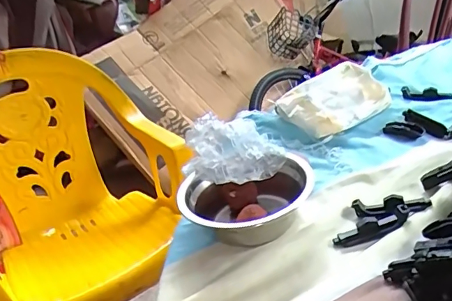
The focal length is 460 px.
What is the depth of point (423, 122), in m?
0.590
